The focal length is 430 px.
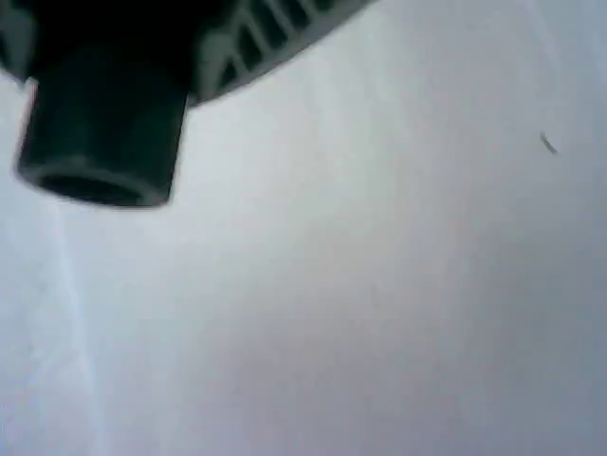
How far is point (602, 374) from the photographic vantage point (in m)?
0.225

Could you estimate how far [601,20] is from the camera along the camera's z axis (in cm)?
19.4

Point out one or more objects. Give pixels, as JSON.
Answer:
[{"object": "dark sleeve", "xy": [100, 133]}]
